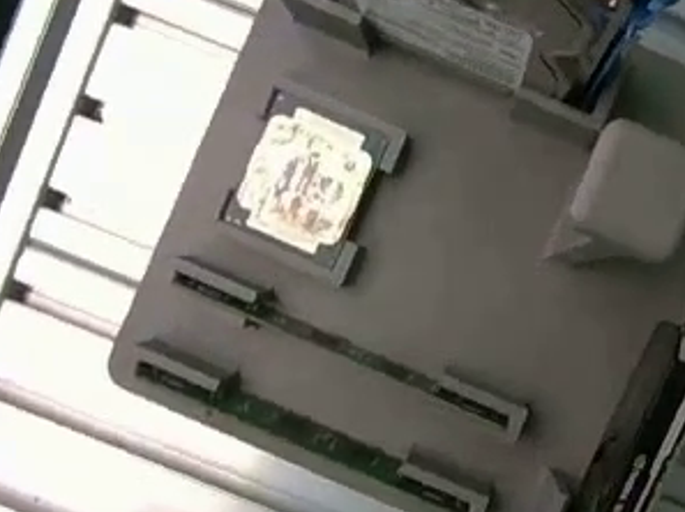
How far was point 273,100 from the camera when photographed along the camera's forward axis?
0.360 metres

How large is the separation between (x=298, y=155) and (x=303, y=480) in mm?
130

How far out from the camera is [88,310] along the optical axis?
1.277 ft

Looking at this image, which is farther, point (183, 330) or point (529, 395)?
point (183, 330)

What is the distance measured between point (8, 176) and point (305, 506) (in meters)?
0.181

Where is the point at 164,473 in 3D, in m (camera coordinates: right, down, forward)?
(-0.071, 0.089, 0.381)

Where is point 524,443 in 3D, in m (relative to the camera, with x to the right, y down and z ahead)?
(0.072, 0.074, 0.351)

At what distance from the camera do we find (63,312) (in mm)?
392

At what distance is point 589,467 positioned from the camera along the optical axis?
1.130ft

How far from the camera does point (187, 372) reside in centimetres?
35.0

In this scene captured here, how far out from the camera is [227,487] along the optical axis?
0.378 meters

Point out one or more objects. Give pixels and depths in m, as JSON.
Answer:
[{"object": "grey holder", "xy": [450, 282], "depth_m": 0.357}, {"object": "dark expansion card", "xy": [649, 432], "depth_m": 0.276}, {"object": "square silver processor", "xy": [310, 171], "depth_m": 0.354}]

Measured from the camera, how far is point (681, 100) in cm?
34.7

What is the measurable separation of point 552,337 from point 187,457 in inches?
6.13

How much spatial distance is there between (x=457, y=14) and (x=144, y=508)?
9.26 inches

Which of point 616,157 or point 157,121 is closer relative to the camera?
point 616,157

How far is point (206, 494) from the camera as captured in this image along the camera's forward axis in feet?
1.241
